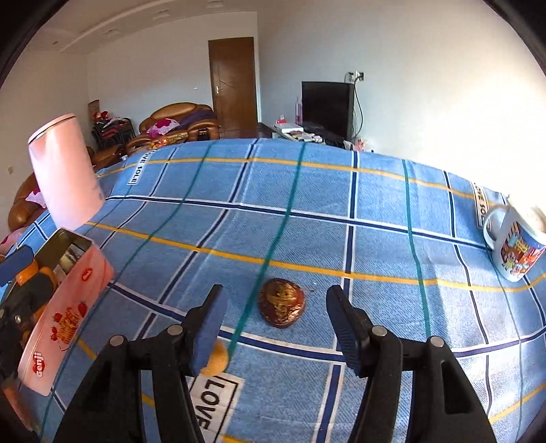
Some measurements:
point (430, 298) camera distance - 15.1 centimeters
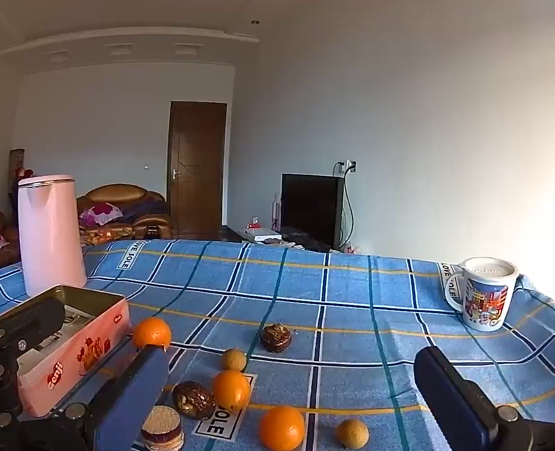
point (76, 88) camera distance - 335.1 centimeters
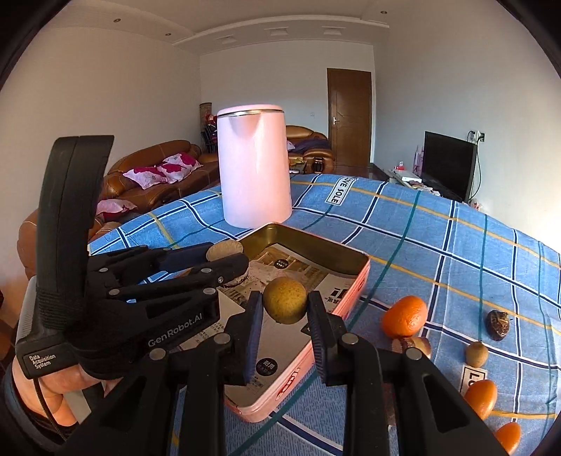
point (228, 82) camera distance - 336.2 centimeters
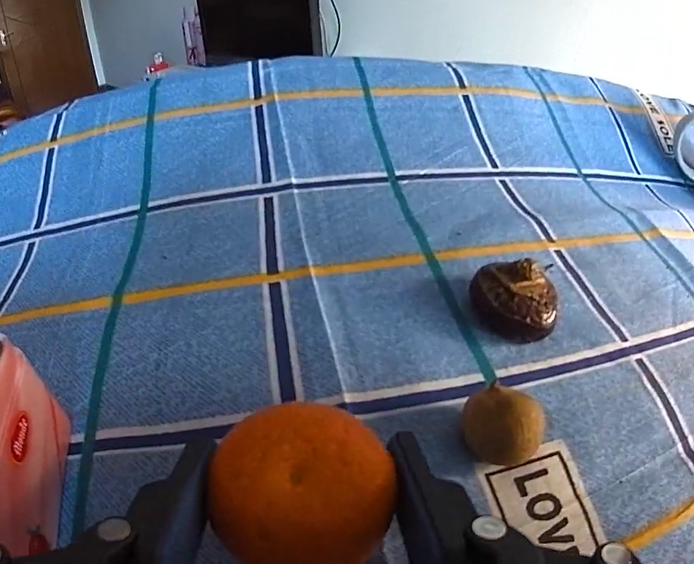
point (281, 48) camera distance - 149.3 centimeters
